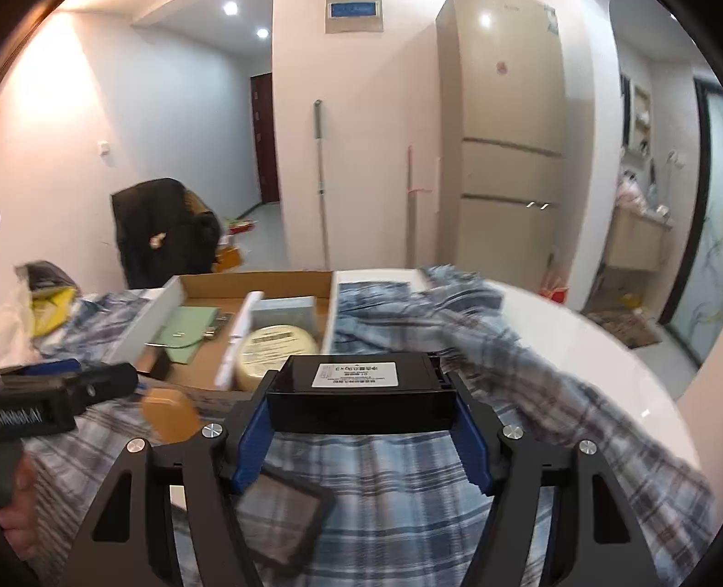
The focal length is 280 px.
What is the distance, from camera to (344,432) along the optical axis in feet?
0.309

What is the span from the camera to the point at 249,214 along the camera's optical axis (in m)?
3.714

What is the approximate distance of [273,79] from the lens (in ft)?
4.021

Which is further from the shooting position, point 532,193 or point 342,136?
point 342,136

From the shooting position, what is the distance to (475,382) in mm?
237

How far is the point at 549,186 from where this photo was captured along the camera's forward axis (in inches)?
39.95

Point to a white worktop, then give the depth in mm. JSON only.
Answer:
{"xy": [567, 335], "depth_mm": 290}

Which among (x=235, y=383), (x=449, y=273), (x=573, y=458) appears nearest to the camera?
(x=573, y=458)

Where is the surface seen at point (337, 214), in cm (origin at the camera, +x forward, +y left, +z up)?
(164.4, 14.3, 47.2)

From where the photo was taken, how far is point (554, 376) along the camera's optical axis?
0.175 meters

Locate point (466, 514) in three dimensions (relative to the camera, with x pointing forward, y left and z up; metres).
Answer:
(0.136, -0.072, -0.148)

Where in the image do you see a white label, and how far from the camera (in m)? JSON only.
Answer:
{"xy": [354, 375], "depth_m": 0.104}

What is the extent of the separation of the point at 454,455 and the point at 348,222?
1.591m

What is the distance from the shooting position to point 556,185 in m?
1.008

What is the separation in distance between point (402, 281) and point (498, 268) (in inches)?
40.97

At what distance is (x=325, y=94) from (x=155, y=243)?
1226 millimetres

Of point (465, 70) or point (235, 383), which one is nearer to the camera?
point (235, 383)

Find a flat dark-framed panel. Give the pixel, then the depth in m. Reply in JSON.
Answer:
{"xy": [281, 521], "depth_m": 0.137}

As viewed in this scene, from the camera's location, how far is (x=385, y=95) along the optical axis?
127.6 cm

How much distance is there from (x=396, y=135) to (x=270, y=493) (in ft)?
5.343
